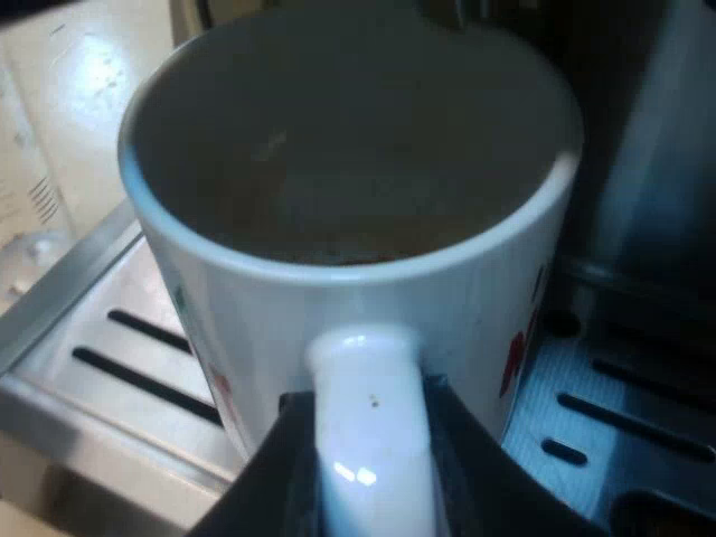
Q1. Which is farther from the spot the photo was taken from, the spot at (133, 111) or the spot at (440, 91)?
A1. spot at (440, 91)

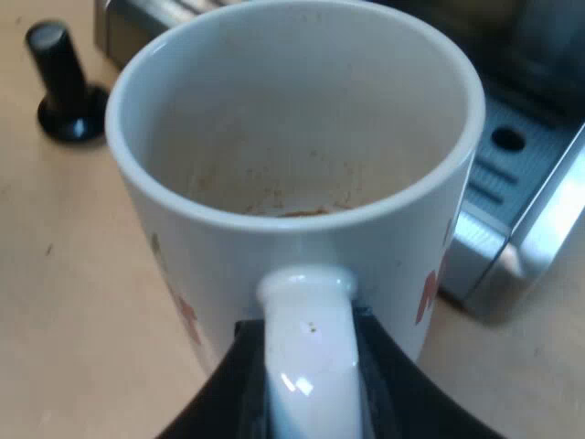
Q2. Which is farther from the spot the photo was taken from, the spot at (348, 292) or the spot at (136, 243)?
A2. spot at (136, 243)

